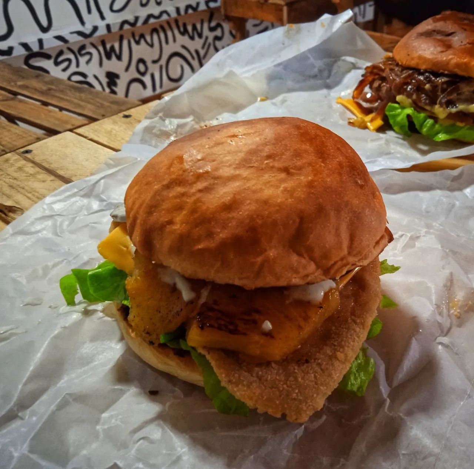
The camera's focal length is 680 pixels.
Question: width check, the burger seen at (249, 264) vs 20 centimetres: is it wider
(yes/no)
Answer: No

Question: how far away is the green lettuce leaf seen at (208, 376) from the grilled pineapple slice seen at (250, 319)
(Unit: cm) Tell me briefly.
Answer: Roughly 3.2 centimetres in a straight line.

